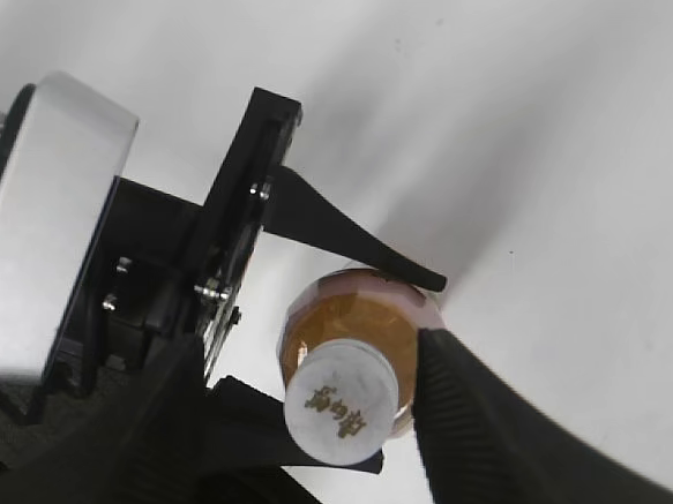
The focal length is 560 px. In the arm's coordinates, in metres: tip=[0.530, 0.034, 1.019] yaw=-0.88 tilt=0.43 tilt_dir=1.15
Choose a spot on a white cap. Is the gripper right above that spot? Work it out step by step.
White cap: at (341, 406)
Spot straight below the gripper: (334, 343)
Gap right in the picture ≈ 0.002 m
Gap up in the picture ≈ -0.015 m
Picture right, in the arm's axes = (cos(yaw), sin(yaw)) = (cos(-0.88), sin(-0.88)) = (0.637, -0.771)
Picture up, in the arm's axes = (-sin(yaw), cos(yaw)) = (0.771, 0.637)
Move = gap right × picture right + gap up × picture up = 0.002 × (0.637, -0.771) + (-0.015) × (0.771, 0.637) = (-0.010, -0.011) m
New position = tip + move = (0.530, 0.034) + (-0.010, -0.011) = (0.520, 0.023) m
Distance to move = √((-0.010)² + (-0.011)²) = 0.015 m
Lined up (within 0.02 m)? 0.015 < 0.02, so yes
